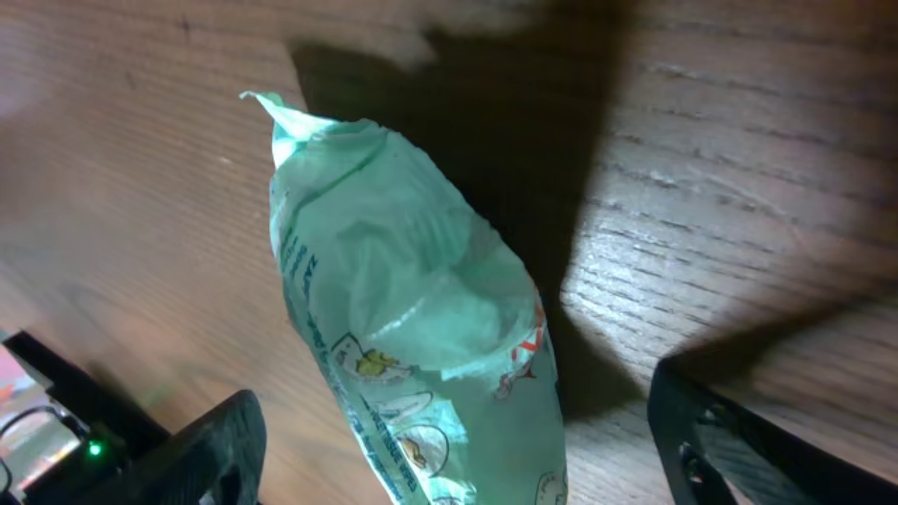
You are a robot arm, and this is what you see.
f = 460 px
To line the gripper up with the package, it needs to move 0.005 metres to the left.
Seen from the wrist camera, the package sits off the gripper axis vertically, at 0.034 metres up.
In this image, the depth of the package is roughly 0.073 metres.
